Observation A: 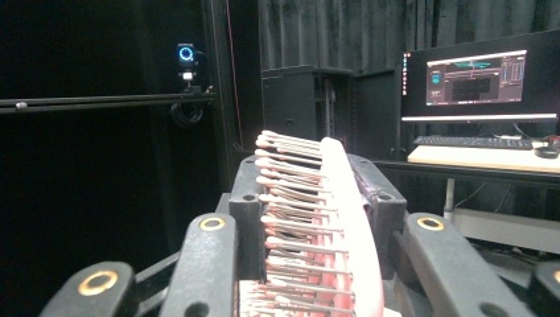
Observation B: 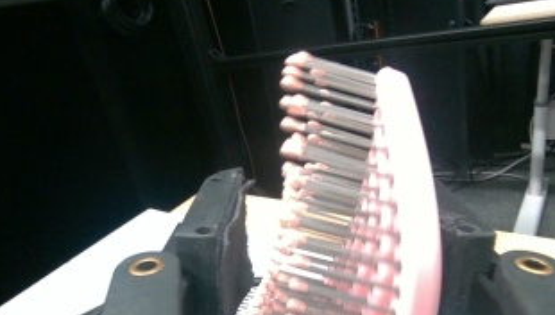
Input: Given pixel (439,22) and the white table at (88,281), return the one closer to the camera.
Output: Depth-wise, of pixel (439,22) and the white table at (88,281), the nearer is the white table at (88,281).
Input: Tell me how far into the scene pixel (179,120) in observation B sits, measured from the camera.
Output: The range from the camera to pixel (179,120) in observation B is 140.3 cm.
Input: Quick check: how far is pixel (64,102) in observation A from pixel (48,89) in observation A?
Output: A string stretched from pixel (64,102) in observation A to pixel (48,89) in observation A would measure 8.5 cm.
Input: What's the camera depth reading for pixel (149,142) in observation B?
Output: Pixel (149,142) in observation B appears at a camera distance of 132.1 cm.
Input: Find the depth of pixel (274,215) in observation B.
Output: Measured from the camera, pixel (274,215) in observation B is 48.6 cm away.
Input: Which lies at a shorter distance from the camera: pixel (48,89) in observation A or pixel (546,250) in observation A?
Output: Of pixel (48,89) in observation A and pixel (546,250) in observation A, the lower depth value goes to pixel (48,89) in observation A.
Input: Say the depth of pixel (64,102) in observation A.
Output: The camera sees pixel (64,102) in observation A at a depth of 93.5 cm.
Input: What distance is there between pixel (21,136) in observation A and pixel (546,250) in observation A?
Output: The 3D distance between pixel (21,136) in observation A and pixel (546,250) in observation A comes to 211.2 cm.
